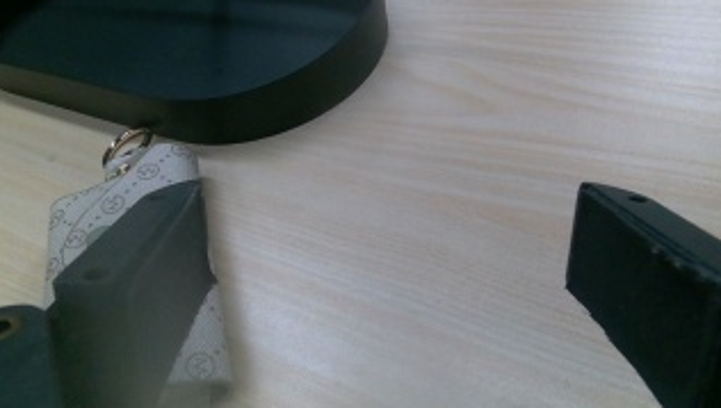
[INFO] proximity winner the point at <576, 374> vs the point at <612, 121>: point at <576, 374>
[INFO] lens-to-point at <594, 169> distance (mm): 191
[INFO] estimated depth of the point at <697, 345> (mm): 67
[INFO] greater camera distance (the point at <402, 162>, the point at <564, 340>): point at <402, 162>
